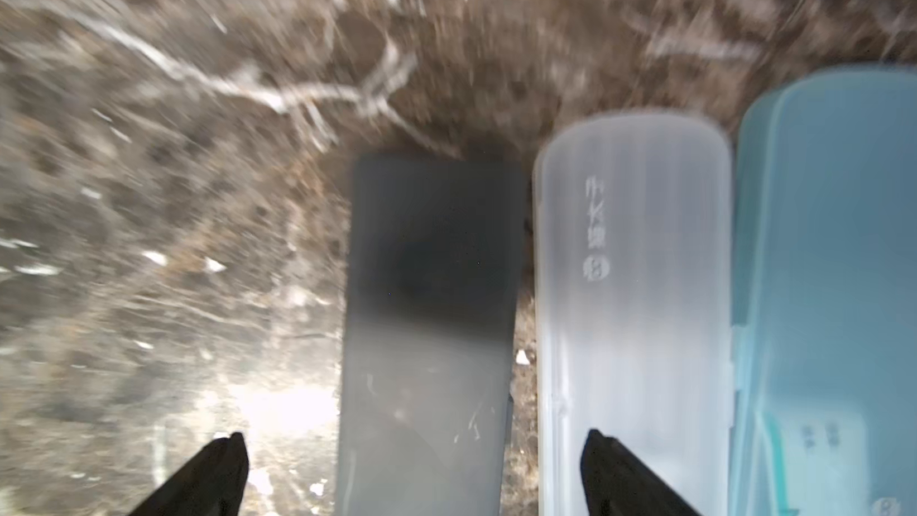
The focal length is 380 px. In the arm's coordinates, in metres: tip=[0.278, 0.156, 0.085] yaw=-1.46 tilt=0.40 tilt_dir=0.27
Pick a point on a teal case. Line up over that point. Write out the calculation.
Teal case: pixel (844, 141)
Where the gripper would land: (421, 360)
Offset right in the image ≈ 0.170 m
Offset up in the image ≈ 0.085 m
Image right, in the arm's axes = (cos(yaw), sin(yaw)) = (cos(-1.46), sin(-1.46)) = (0.111, -0.994)
Image up, in the arm's axes = (-sin(yaw), cos(yaw)) = (0.994, 0.111)
Move = offset right × image right + offset up × image up = 0.170 × (0.111, -0.994) + 0.085 × (0.994, 0.111) = (0.103, -0.160) m
Goal = tip + move = (0.278, 0.156) + (0.103, -0.160) = (0.381, -0.004) m
Length of the move = √(0.103² + (-0.160)²) = 0.190 m
Lined up before the move (within 0.02 m)? 0.190 ≥ 0.02, so no
